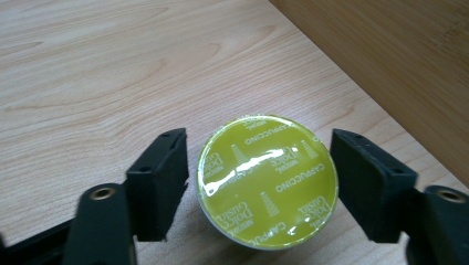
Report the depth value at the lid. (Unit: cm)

The lid sits about 7.5 centimetres away.

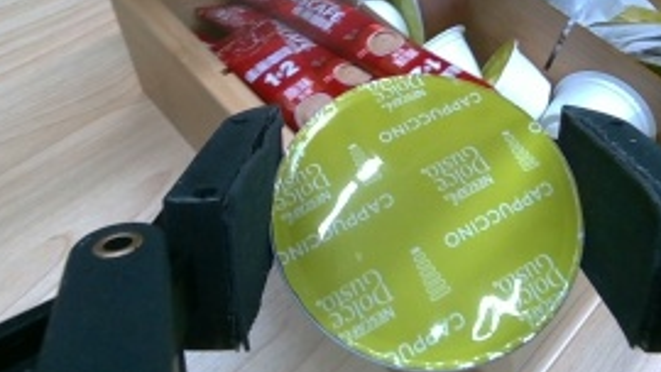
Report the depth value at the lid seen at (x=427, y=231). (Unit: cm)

The lid seen at (x=427, y=231) sits about 7.6 centimetres away.

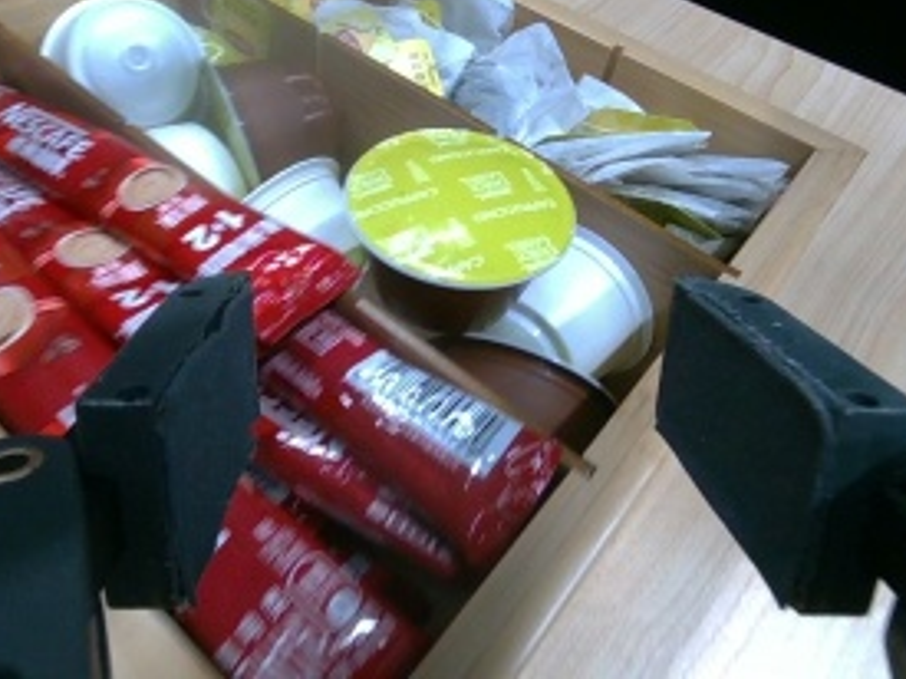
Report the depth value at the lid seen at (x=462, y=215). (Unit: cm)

The lid seen at (x=462, y=215) sits about 15.9 centimetres away.

